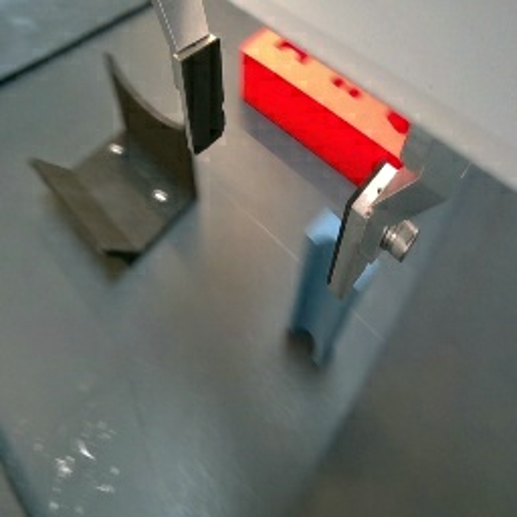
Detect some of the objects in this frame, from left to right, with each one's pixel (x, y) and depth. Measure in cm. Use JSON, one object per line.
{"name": "black metal bracket", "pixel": [138, 182], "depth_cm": 33.3}
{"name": "blue plastic block", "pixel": [318, 312], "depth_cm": 24.4}
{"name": "red block", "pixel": [350, 130], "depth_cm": 32.4}

